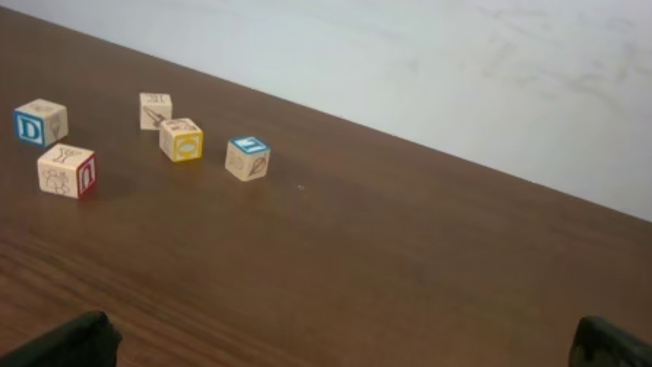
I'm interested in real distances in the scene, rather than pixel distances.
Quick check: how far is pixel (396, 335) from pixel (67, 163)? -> 28.2 cm
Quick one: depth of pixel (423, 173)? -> 55.8 cm
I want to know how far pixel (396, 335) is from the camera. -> 33.6 cm
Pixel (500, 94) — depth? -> 56.8 cm
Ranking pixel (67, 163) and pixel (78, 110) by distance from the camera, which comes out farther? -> Pixel (78, 110)
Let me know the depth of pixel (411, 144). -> 62.1 cm
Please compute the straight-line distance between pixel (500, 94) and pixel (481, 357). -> 34.5 cm
